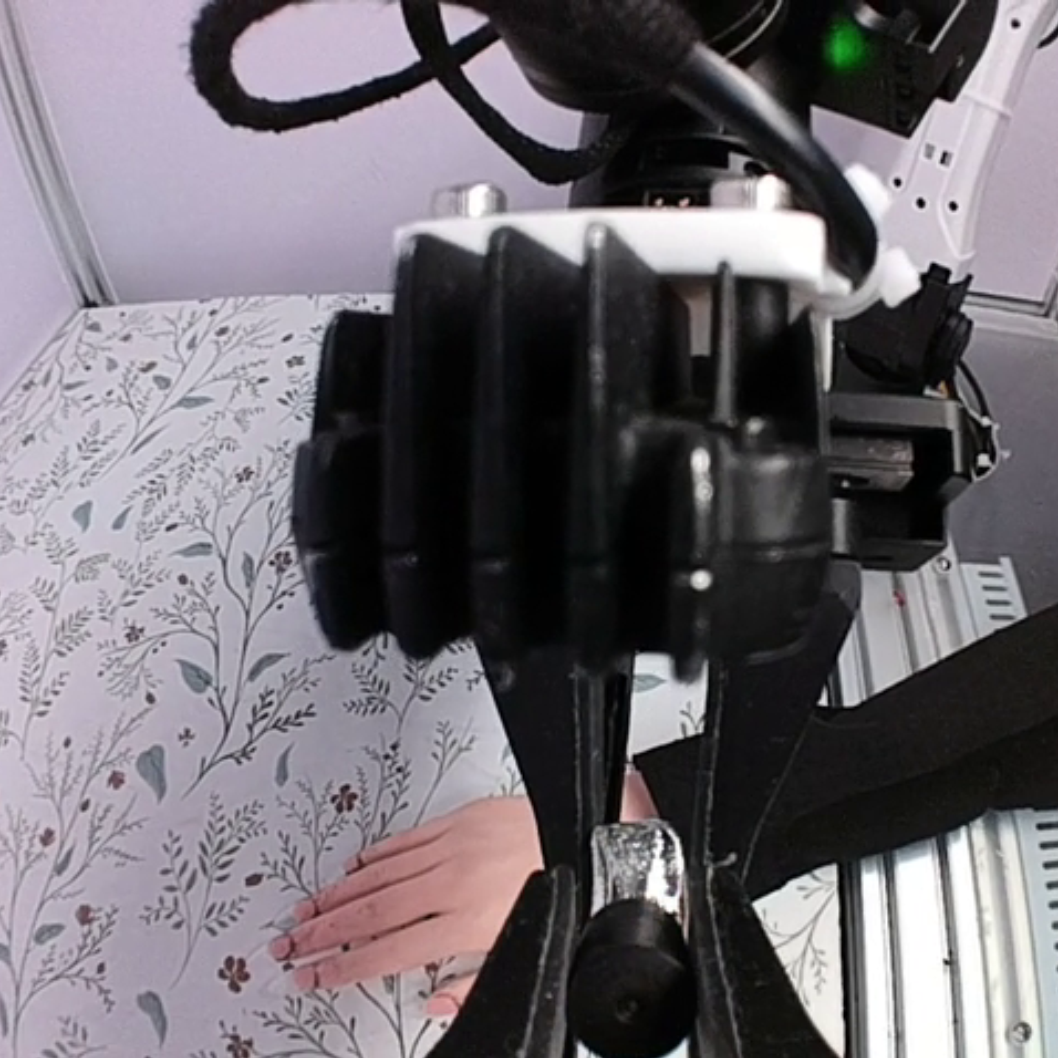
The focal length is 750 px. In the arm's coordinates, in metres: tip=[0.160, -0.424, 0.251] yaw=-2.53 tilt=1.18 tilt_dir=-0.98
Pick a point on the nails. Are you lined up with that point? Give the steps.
Nails: at (286, 946)
Spot straight below the gripper: (631, 901)
Offset right in the image ≈ -0.136 m
Offset up in the image ≈ 0.017 m, after correcting for the viewing angle (in raw pixels, the point is below the landing spot)
Image right, in the arm's axes = (cos(yaw), sin(yaw)) = (cos(-2.53), sin(-2.53)) = (-0.819, -0.574)
Image up, in the arm's axes = (-sin(yaw), cos(yaw)) = (0.574, -0.819)
Move = offset right * image right + offset up * image up = -0.136 * (-0.819, -0.574) + 0.017 * (0.574, -0.819) = (0.121, 0.064) m
Target = tip + move = (0.160, -0.424) + (0.121, 0.064) = (0.281, -0.360) m
Distance to move = sqrt(0.121^2 + 0.064^2) = 0.137 m
Lined up (within 0.02 m)? 0.137 >= 0.02, so no
